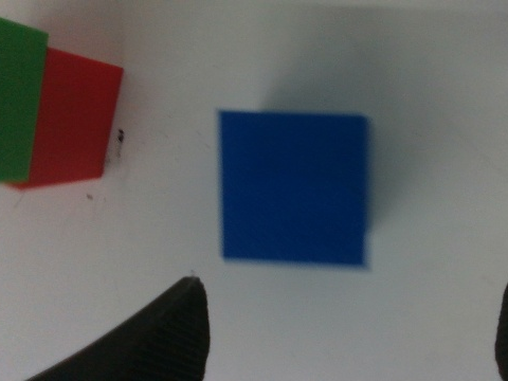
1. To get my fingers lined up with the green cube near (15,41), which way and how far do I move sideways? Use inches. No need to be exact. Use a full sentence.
The side offset from the fingertips to the green cube near (15,41) works out to 4 in to the left.
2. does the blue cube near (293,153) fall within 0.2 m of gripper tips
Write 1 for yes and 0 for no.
1
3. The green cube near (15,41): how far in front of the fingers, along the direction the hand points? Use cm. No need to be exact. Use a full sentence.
The gripper's remaining advance to be level with the green cube near (15,41) is 5 cm.
